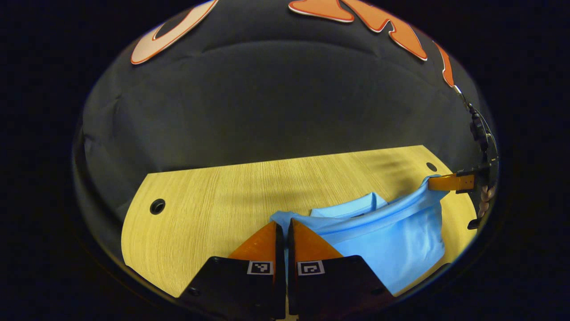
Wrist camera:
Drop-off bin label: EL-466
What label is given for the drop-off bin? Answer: EL-466
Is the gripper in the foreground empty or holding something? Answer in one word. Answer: Holding
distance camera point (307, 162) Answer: Close to 36.4 cm.
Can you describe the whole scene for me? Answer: A wide, round camera view shows a light wood table with a light blue piece of fabric at its right side, held by orange-tipped grippers. The black fingers in the foreground carry small black and white square markers. Behind the table is a dark backdrop with large orange letters along the top.
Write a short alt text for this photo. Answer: A fisheye view of robot grippers holding a light blue cloth over a wooden table.
